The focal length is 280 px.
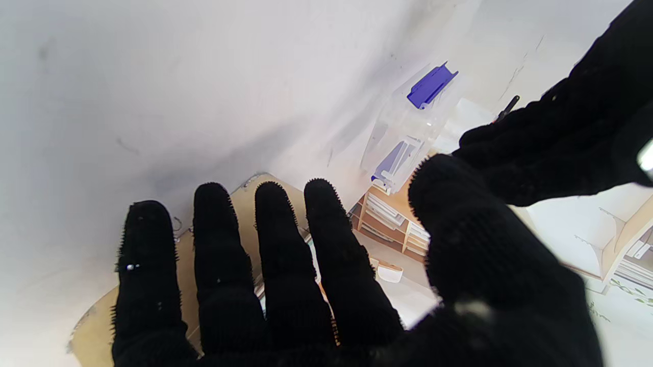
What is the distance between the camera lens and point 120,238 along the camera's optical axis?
0.126 meters

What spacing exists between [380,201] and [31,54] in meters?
0.677

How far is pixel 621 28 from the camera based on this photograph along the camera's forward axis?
148 mm

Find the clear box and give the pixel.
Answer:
(408, 133)

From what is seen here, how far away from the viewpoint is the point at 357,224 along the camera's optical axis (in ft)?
2.224

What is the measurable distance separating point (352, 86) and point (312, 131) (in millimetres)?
58

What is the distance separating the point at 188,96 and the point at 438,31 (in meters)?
0.390

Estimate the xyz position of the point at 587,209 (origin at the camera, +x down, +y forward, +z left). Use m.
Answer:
(0.056, 0.705, -0.694)

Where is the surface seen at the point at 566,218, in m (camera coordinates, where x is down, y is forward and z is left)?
(0.079, 0.713, -0.645)

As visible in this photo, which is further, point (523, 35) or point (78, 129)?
point (523, 35)

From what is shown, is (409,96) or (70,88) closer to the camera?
(70,88)

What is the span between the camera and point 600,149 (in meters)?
0.148

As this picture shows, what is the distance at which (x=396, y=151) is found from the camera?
36.8cm

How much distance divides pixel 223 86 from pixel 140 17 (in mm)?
45

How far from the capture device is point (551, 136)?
16.9 centimetres

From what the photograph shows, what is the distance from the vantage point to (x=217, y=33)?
112mm

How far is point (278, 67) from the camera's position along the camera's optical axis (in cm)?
15.4

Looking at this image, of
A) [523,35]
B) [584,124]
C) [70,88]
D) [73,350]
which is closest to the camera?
[70,88]
